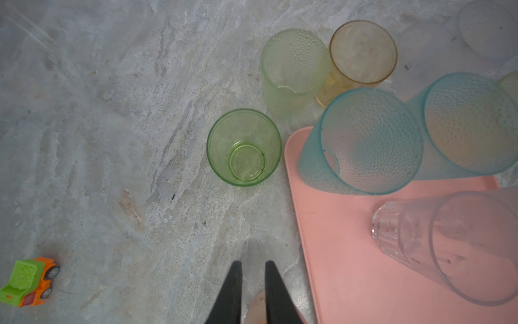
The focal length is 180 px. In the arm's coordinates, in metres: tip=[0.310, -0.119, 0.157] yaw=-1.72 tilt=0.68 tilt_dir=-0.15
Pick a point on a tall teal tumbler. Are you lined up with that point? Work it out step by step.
Tall teal tumbler: pixel (464, 110)
Spot straight below the gripper: (253, 233)
Offset right in the image: about 0.168 m
Offset up in the image: about 0.099 m
Image right, in the arm's axes = (cos(yaw), sin(yaw)) = (cos(-1.72), sin(-1.72)) = (-0.149, -0.989)
Image up, in the arm's axes = (-sin(yaw), cos(yaw)) = (0.989, -0.149)
Move = offset right * image right + offset up * image up = 0.168 * (-0.149, -0.989) + 0.099 * (0.989, -0.149) = (0.073, -0.181) m
New position = tip + move = (0.310, -0.119) + (0.073, -0.181) = (0.383, -0.300) m
Length of the move = sqrt(0.073^2 + (-0.181)^2) = 0.195 m
Lined up (within 0.02 m)? 0.195 >= 0.02, so no
